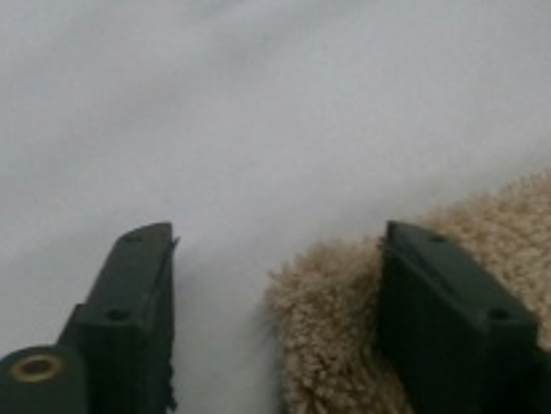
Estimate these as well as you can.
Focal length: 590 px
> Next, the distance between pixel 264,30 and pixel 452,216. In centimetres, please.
Roughly 6.8 centimetres.
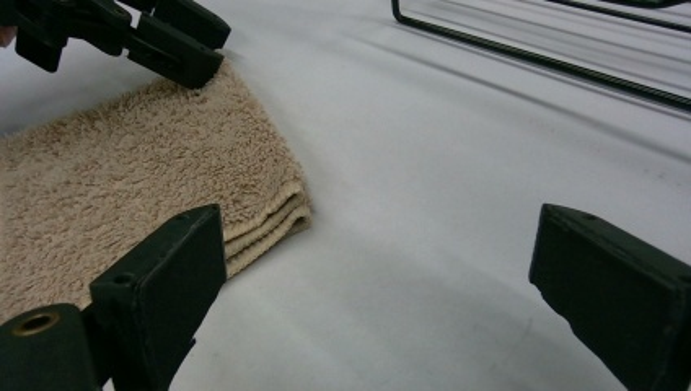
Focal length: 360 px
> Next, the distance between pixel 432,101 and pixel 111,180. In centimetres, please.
Roughly 15.7 centimetres.
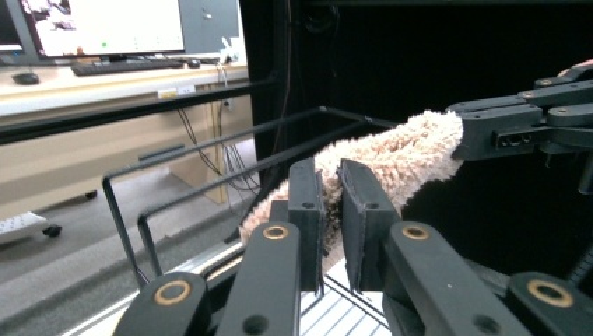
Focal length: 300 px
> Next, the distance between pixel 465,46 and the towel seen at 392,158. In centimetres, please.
Roughly 102.8 centimetres.
